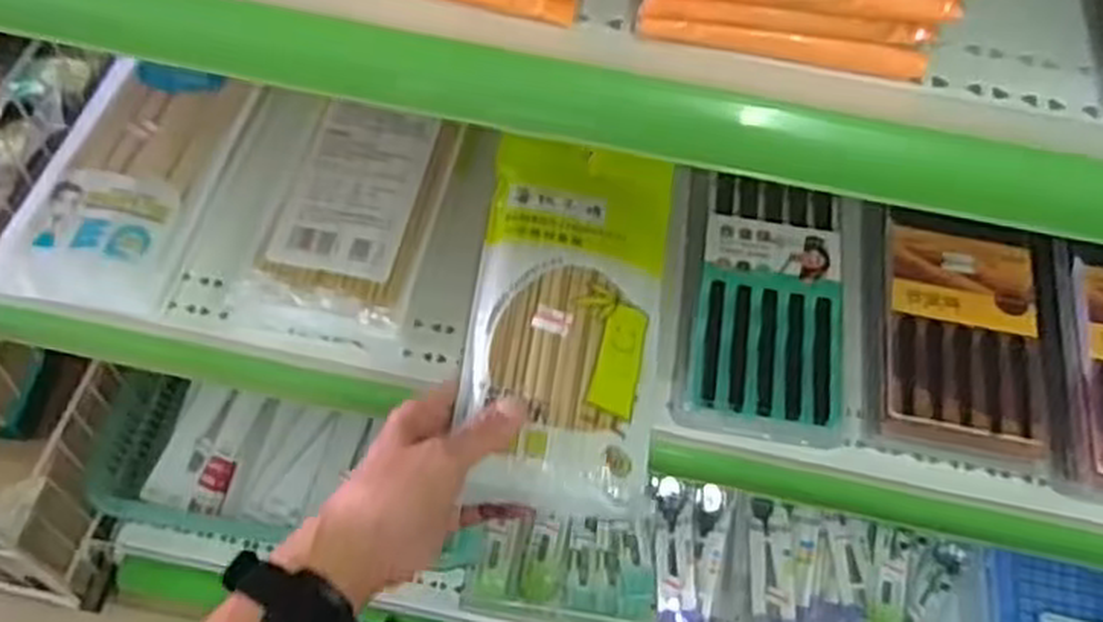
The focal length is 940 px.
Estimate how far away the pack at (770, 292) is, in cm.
69.9
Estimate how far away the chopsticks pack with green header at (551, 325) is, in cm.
60.8
